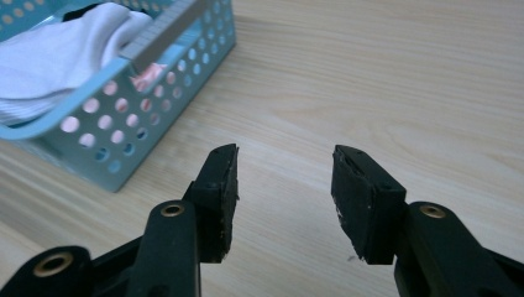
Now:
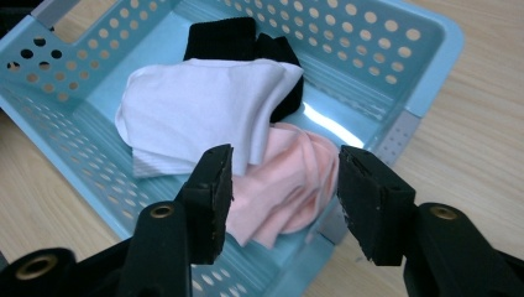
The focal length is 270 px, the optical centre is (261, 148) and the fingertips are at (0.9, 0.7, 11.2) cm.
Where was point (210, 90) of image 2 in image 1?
[66, 35]
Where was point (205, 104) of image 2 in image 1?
[60, 45]
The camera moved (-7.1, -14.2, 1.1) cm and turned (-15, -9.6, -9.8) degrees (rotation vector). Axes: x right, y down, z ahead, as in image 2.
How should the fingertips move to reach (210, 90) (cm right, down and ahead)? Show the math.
Match in image 1: (66, 35)
Lens distortion: small
With the camera's turn undone = (66, 35) rotated by (15, 9.6, 9.8) degrees = (131, -75)
Parallax in y = -75 - 90 = -165 px
Pixels from centre = -75 - 148 = -223 px
Depth = (focal length · move down - pixels from centre · move ahead) / parallax = (270 · (-14.2) - (-223) · 1.1) / (-165) = (-3834 - (-245.3)) / (-165) = -3588.7 / (-165) = 21.7 cm
Right of the camera = (x - centre x) · depth / focal length = (210 - 261) · 21.7 / 270 = -4.1 cm
Down from the camera = (y - centre y) · depth / focal length = (90 - 148) · 21.7 / 270 = -4.7 cm
From the fingertips = (right, down, depth) - fingertips = (-4.1, -4.7, 21.7) - (0.9, 0.7, 11.2) = (-5.0, -5.4, 10.5) cm
Between the fingers? no
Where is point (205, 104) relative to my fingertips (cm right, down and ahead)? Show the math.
Match in image 1: (60, 45)
Lens distortion: small
With the camera's turn undone = (60, 45) rotated by (15, 9.6, 9.8) degrees = (125, -63)
Parallax in y = -63 - 104 = -167 px
Pixels from centre = -63 - 148 = -211 px
Depth = (focal length · move down - pixels from centre · move ahead) / parallax = (270 · (-14.2) - (-211) · 1.1) / (-167) = (-3834 - (-232.1)) / (-167) = -3601.9 / (-167) = 21.6 cm
Right of the camera = (x - centre x) · depth / focal length = (205 - 261) · 21.6 / 270 = -4.5 cm
Down from the camera = (y - centre y) · depth / focal length = (104 - 148) · 21.6 / 270 = -3.5 cm
From the fingertips = (right, down, depth) - fingertips = (-4.5, -3.5, 21.6) - (0.9, 0.7, 11.2) = (-5.4, -4.2, 10.4) cm
Between the fingers? no
